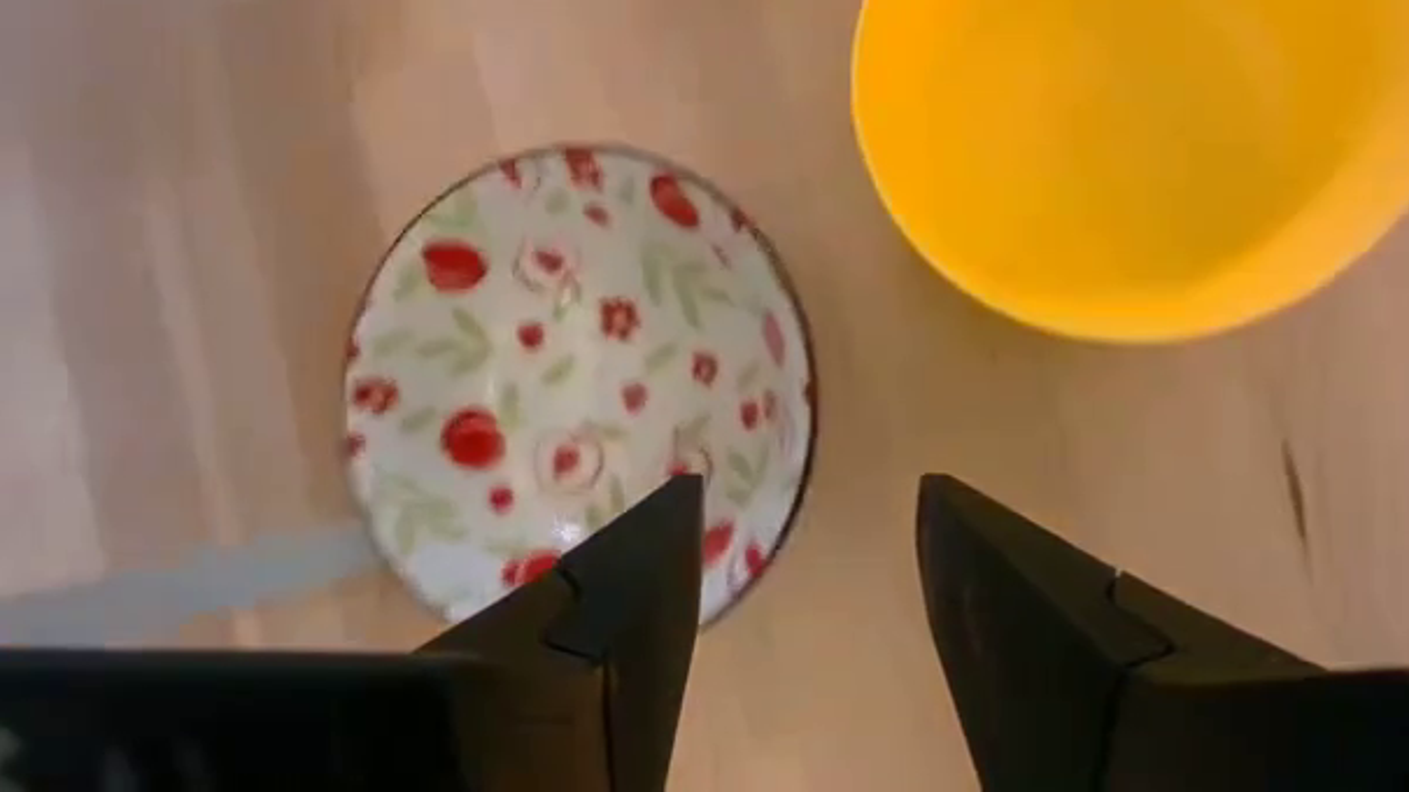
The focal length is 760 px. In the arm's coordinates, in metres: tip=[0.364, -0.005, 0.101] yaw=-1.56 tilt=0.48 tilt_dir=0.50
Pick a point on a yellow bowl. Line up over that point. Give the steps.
Yellow bowl: pixel (1153, 119)
Where the gripper would land: (875, 471)
Offset right in the image ≈ 0.078 m
Offset up in the image ≈ 0.096 m
Image right, in the arm's axes = (cos(yaw), sin(yaw)) = (cos(-1.56), sin(-1.56)) = (0.011, -1.000)
Image up, in the arm's axes = (-sin(yaw), cos(yaw)) = (1.000, 0.011)
Move = offset right * image right + offset up * image up = 0.078 * (0.011, -1.000) + 0.096 * (1.000, 0.011) = (0.097, -0.077) m
Target = tip + move = (0.364, -0.005) + (0.097, -0.077) = (0.461, -0.082) m
Length of the move = sqrt(0.097^2 + (-0.077)^2) = 0.124 m
Lined up to begin with (within 0.02 m)? 0.124 >= 0.02, so no
